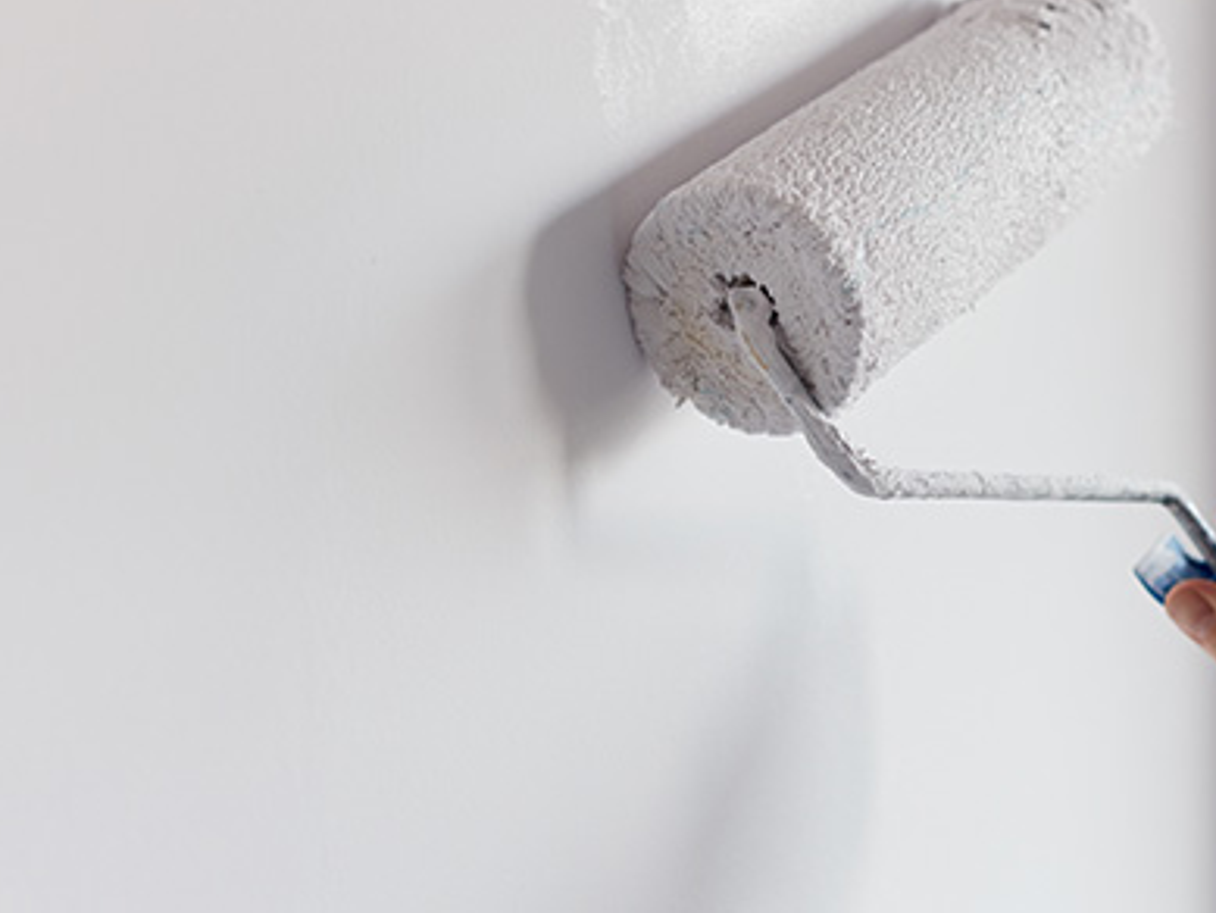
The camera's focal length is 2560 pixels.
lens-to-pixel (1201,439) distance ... 1304 millimeters.
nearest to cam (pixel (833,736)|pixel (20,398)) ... Pixel (20,398).
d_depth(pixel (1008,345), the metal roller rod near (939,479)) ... 172 millimeters.
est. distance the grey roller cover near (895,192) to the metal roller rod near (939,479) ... 115 millimeters.
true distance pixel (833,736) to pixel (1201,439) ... 339 millimeters.
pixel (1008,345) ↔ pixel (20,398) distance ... 494 millimeters.
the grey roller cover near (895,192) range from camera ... 924 millimeters.
